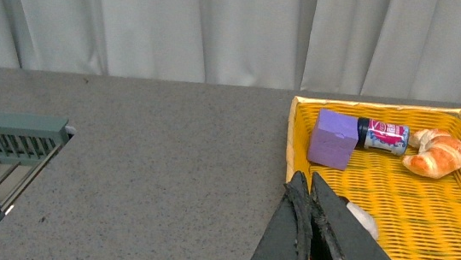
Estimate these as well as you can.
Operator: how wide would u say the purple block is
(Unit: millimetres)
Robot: 62 millimetres
